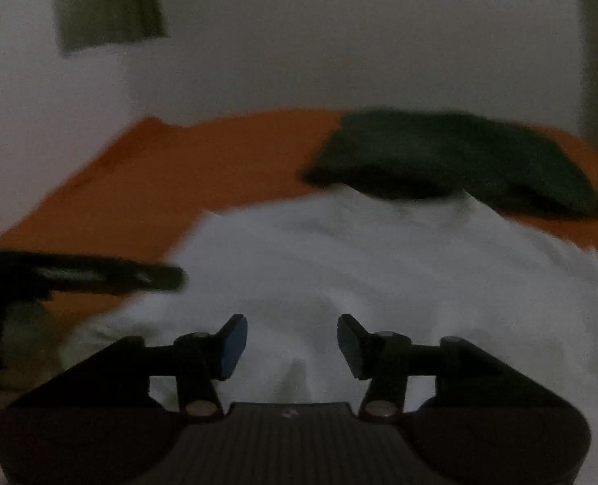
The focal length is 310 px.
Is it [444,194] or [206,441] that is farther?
[444,194]

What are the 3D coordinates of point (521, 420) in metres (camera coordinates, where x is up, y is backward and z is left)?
(-0.036, -0.042, -0.046)

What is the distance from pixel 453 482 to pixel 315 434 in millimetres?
27

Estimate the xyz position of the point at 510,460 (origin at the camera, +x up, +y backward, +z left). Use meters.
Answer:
(-0.037, -0.032, -0.037)

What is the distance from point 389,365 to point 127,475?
70mm

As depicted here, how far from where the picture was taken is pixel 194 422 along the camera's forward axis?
51mm

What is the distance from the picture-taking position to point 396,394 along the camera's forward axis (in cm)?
6.2

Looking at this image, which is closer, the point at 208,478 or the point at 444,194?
the point at 208,478

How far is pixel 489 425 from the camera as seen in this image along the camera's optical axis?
1.70 inches

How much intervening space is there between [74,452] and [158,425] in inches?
0.75

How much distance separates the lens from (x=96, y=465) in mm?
32

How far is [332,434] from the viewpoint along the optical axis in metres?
0.048

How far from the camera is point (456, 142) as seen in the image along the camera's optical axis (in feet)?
1.369

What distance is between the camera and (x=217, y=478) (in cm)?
3.6

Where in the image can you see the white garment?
(376,267)

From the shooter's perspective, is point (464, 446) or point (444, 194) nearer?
point (464, 446)

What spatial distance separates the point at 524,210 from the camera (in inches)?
13.50
